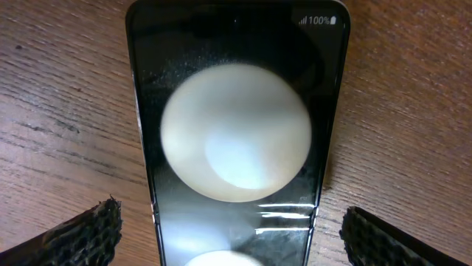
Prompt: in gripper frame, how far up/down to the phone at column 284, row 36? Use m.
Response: Up by 0.066 m.

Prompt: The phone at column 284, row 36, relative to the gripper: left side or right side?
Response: Right.

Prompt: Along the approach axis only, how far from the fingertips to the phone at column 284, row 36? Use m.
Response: About 0.015 m.

